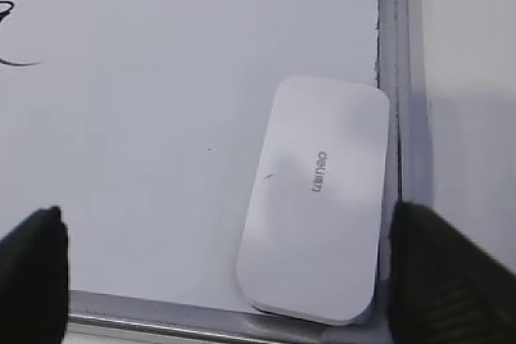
1. Across, is the eraser at 317,198 bigger than 20 cm? Yes or no?
No
2. Let me know the depth of the eraser at 317,198. Give it in cm. Just the number.
30.5
